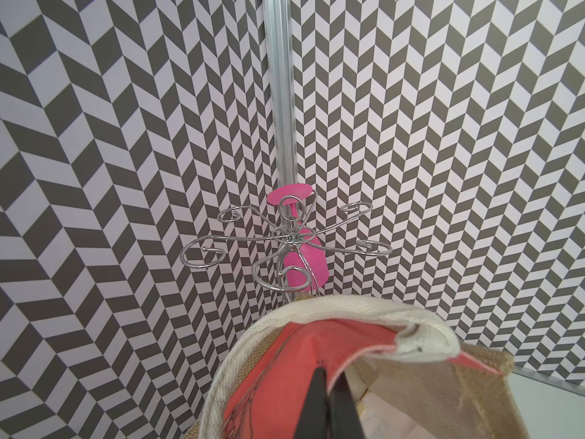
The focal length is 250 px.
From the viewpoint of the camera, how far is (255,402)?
9.0cm

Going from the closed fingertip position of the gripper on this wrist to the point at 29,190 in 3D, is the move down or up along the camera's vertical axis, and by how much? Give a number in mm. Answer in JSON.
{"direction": "up", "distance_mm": 76}

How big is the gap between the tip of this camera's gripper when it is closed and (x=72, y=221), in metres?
0.25

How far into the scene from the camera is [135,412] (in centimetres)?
31.9

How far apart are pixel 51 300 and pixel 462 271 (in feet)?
1.89

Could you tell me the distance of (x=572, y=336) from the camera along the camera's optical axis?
0.38 m

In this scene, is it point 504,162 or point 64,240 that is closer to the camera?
point 64,240

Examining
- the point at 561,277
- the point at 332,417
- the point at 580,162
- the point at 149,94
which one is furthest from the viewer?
the point at 561,277

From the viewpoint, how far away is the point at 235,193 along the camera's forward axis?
1.350 ft

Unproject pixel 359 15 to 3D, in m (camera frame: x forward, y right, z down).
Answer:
(0.351, 0.096, -0.266)

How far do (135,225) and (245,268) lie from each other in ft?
0.73

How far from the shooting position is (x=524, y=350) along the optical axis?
17.08 inches

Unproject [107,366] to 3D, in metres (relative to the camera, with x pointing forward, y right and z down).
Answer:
(0.281, -0.203, 0.152)

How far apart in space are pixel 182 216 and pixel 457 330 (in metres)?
0.57

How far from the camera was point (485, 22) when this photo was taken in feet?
0.98

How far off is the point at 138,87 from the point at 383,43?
31.6 centimetres

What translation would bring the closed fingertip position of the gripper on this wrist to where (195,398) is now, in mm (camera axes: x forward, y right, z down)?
(319, -172, 226)

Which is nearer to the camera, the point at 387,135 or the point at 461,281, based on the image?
the point at 387,135

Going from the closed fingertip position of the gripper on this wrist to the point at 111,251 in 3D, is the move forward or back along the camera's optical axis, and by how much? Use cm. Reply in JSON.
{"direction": "forward", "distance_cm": 17.5}

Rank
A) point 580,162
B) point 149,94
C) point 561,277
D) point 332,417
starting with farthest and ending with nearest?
point 561,277 → point 580,162 → point 149,94 → point 332,417

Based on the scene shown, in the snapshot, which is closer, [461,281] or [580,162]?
[580,162]

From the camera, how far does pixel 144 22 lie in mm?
260

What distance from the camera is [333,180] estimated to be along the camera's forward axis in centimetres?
47.6

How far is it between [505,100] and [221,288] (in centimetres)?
50.3

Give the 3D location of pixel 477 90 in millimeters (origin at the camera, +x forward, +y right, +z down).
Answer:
(330, 259, -169)

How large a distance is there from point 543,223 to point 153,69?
55.9 centimetres

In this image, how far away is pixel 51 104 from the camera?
0.21 meters
